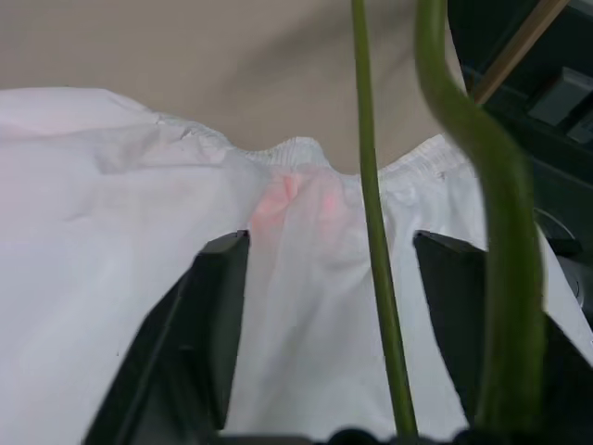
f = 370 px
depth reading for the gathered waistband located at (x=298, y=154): 20.1 cm
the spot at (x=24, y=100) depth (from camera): 17.3 cm
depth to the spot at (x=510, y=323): 7.2 cm
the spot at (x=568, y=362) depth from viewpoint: 6.5 cm
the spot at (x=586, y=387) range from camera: 6.1 cm
